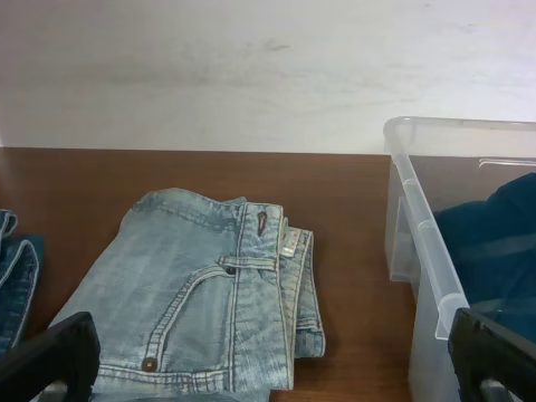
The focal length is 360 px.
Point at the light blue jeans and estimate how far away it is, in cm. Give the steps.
Pixel: (194, 295)
Endpoints: (73, 294), (315, 294)
Span in pixels = 315 − 73 = 242 px
Physical span ≈ 19.7 cm
Distance from the camera = focal length × physical span ÷ span in pixels = 360 × 19.7 ÷ 242 = 29.3 cm
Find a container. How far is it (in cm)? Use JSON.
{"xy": [458, 156], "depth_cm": 35.9}
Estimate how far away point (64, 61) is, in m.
0.584
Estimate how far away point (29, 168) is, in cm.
58.7
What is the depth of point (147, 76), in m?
0.587
